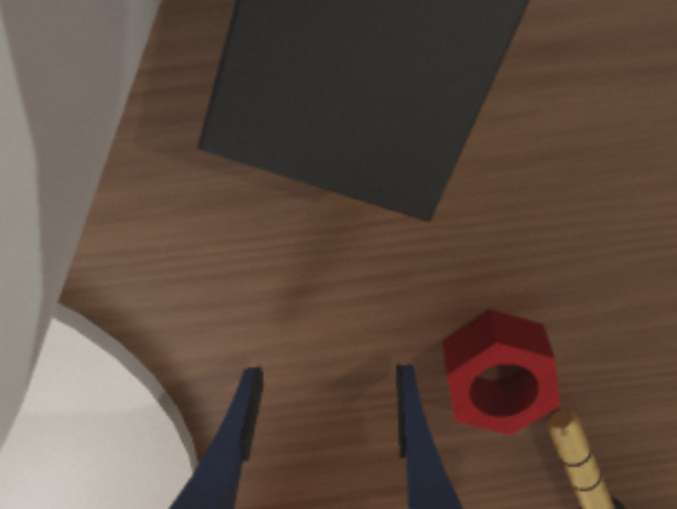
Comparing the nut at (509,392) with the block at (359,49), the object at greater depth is the nut.
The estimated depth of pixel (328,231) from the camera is 5.0 inches.
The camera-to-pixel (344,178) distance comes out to 3.5 inches.
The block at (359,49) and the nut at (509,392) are 3.2 inches apart.
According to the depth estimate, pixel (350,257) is 5.1 inches from the camera.
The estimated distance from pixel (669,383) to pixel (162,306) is 3.9 inches.
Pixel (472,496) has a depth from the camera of 6.3 inches.
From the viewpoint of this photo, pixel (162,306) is 5.4 inches away.
